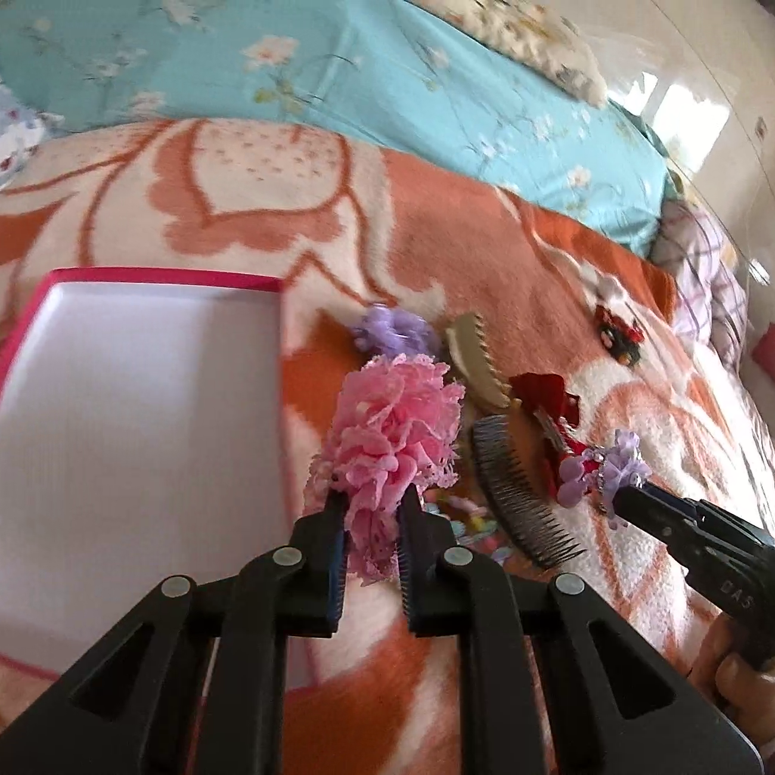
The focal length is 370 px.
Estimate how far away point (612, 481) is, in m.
0.169
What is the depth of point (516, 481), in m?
0.256
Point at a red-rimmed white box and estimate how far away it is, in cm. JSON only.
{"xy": [120, 441], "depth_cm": 19.0}
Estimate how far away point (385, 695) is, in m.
0.156
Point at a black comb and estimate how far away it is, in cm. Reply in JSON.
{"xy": [520, 495], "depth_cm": 24.7}
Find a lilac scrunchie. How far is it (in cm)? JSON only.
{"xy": [397, 331], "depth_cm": 30.2}
